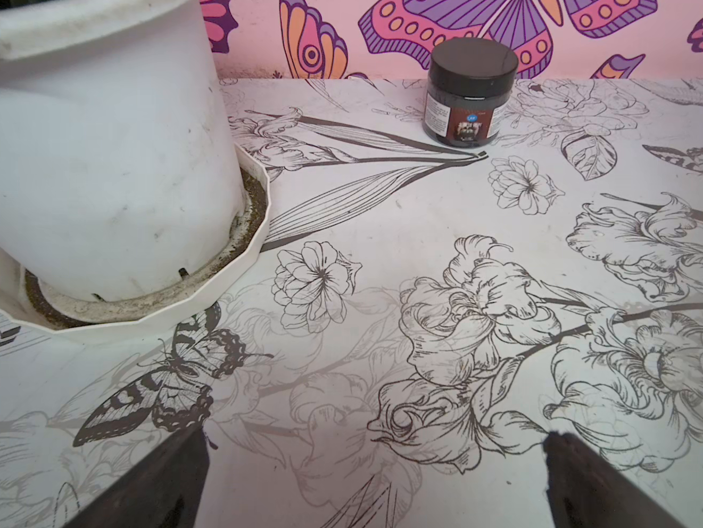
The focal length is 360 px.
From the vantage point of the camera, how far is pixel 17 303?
0.709 feet

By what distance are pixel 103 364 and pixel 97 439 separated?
3.6 centimetres

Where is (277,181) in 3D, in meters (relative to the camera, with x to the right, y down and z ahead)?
(-0.055, -0.060, 0.280)

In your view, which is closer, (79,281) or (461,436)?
(461,436)

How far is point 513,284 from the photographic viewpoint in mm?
211

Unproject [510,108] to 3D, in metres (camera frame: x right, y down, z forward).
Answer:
(0.155, -0.142, 0.330)

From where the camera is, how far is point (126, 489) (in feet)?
0.248

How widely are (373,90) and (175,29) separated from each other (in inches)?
9.53

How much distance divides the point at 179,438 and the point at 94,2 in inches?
5.07

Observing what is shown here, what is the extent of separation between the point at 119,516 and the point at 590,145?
14.36 inches

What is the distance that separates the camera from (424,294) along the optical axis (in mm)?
211

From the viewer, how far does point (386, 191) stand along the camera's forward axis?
0.267 metres

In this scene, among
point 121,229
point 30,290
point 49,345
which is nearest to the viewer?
point 121,229

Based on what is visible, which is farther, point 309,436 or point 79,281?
point 79,281

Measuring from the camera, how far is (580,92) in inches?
13.63

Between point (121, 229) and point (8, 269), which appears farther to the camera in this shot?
point (8, 269)

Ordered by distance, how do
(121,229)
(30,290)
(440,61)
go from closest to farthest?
(121,229), (30,290), (440,61)

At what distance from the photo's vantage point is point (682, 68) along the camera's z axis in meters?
0.372

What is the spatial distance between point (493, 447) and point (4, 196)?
0.228 metres

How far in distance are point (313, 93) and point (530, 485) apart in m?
0.343

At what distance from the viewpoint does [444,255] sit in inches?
8.94

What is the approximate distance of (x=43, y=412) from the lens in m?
0.186

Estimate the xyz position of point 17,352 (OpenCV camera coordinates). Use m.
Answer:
(-0.174, 0.043, 0.206)
